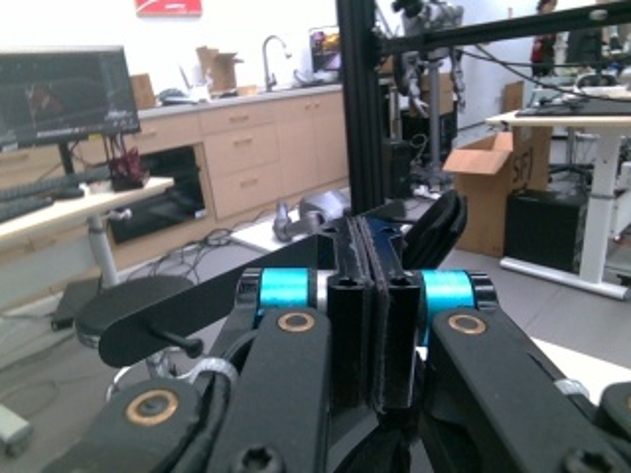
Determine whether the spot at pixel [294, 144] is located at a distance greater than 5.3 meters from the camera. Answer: no
